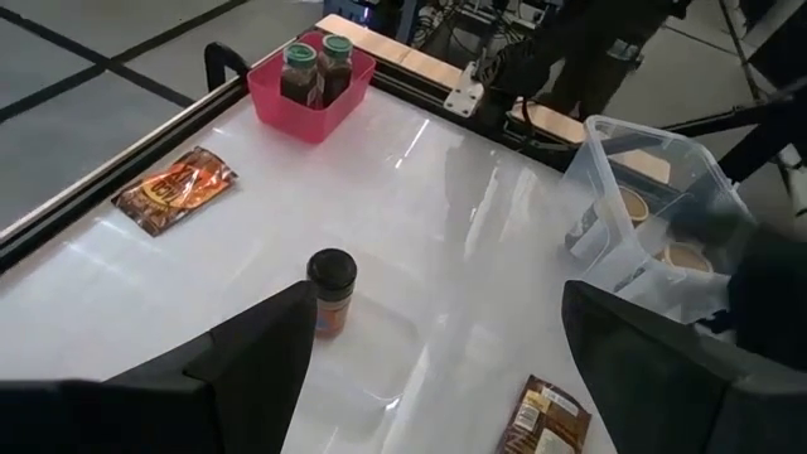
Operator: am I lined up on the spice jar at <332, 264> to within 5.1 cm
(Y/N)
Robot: N
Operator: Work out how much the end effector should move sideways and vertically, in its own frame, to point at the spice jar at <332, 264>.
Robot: 7.6 cm to the left and 9.7 cm down.
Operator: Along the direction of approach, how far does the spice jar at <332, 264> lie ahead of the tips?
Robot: 23.4 cm.
